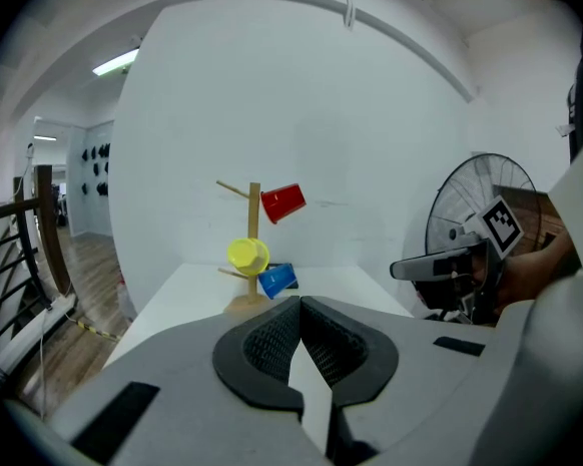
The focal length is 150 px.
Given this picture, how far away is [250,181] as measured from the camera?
52.8 cm

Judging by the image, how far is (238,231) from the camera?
1.889 ft

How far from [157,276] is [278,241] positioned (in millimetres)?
601

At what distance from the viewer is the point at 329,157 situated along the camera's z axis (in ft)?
1.782

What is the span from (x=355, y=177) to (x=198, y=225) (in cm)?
66.7

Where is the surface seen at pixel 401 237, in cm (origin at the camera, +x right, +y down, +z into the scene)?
(59.9, 2.9, 71.9)

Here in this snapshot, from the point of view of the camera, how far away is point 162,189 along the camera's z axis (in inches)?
18.79

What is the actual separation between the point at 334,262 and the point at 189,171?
0.712 metres

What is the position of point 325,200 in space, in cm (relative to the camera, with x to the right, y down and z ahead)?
(13.6, -13.0, 59.3)

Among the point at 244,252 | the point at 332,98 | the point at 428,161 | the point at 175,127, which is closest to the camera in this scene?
the point at 244,252

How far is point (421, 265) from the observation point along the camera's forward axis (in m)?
0.147

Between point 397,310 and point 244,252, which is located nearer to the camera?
point 244,252

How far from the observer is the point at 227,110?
433mm

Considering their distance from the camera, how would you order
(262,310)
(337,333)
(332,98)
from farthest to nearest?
(332,98), (262,310), (337,333)

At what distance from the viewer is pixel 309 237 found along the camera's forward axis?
62.9cm

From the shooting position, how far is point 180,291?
41.5 centimetres

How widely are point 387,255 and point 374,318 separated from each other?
82.0cm

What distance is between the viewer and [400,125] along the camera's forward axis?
0.537 metres

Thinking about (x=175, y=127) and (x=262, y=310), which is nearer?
(x=262, y=310)

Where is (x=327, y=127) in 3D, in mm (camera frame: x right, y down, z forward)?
(138, -412, 505)

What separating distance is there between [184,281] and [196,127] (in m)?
0.557

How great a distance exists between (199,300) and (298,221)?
1.443 feet

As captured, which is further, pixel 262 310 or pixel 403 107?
pixel 403 107
